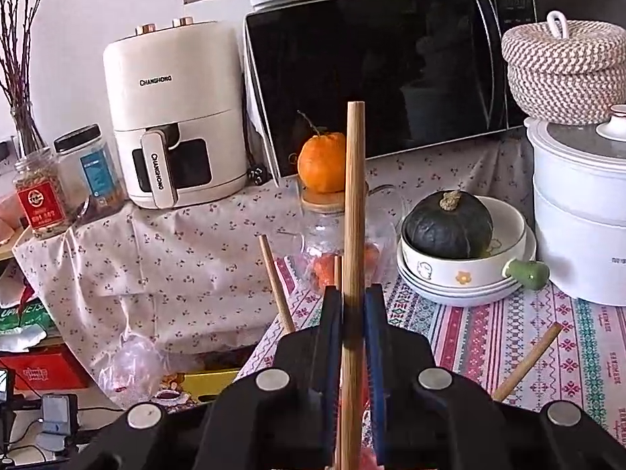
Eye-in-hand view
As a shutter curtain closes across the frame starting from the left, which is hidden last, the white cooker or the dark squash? the white cooker
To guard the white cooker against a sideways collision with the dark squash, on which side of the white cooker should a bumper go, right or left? left
